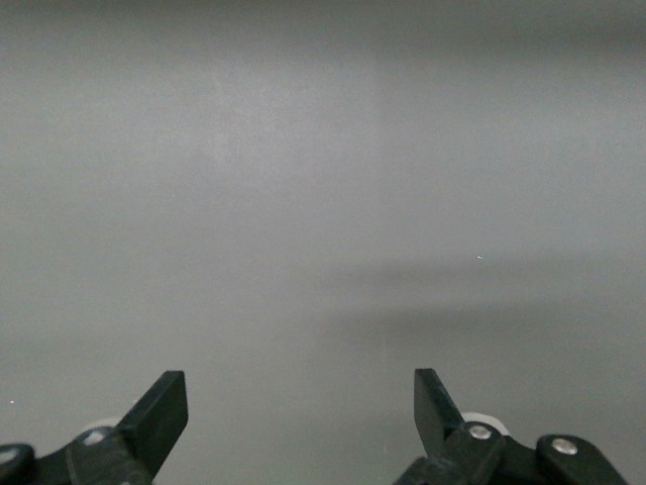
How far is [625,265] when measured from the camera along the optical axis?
0.545 metres

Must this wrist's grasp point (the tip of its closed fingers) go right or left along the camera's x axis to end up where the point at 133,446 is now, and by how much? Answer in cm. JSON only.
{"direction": "left", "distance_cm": 4.6}

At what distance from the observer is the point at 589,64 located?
499mm

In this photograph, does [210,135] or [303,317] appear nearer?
[210,135]

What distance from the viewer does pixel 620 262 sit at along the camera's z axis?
21.45 inches

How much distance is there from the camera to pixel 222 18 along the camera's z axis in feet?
1.610

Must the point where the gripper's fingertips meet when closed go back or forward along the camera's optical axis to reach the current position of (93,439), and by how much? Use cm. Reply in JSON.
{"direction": "back", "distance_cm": 6.0}

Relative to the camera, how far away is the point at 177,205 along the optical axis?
0.532 metres

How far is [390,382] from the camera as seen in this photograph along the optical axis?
57.7 centimetres

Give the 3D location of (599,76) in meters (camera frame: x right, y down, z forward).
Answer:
(0.353, -0.221, 0.502)

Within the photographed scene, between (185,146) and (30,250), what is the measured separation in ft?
0.875

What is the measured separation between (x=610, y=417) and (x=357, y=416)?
0.381m

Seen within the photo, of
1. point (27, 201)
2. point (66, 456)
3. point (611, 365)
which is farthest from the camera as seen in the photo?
point (611, 365)

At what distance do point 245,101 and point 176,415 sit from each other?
1.465 feet

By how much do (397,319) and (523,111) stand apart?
32.7cm

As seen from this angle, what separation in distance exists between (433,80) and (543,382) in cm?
46.1

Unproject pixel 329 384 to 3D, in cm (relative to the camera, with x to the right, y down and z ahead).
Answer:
(0.5, 20.3, 57.8)

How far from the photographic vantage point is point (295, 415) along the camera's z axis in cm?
58.8

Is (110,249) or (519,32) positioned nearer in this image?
(519,32)

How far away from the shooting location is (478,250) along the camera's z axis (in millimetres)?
542

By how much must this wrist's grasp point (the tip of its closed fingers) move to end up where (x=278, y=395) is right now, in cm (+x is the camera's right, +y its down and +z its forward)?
(-6.1, 15.9, 41.7)

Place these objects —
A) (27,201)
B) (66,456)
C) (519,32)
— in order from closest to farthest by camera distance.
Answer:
(66,456), (519,32), (27,201)

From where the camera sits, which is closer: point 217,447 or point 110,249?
point 110,249

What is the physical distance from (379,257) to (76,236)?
42.2 cm

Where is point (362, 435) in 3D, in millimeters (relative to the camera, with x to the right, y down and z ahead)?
(56, 288, 593)

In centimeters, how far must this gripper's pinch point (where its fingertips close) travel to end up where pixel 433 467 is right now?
8.8

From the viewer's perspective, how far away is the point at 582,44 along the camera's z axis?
1.625 ft
